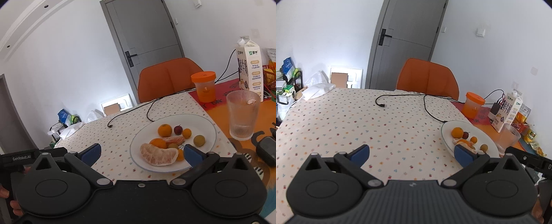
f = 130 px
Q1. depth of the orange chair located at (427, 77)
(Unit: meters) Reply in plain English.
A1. The depth is 0.876 m.

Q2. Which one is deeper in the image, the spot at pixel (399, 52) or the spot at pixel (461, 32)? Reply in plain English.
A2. My answer is the spot at pixel (399, 52).

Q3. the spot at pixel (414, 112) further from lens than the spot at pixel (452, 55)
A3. no

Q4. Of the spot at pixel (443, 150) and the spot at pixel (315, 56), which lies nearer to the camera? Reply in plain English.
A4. The spot at pixel (443, 150) is the nearer one.

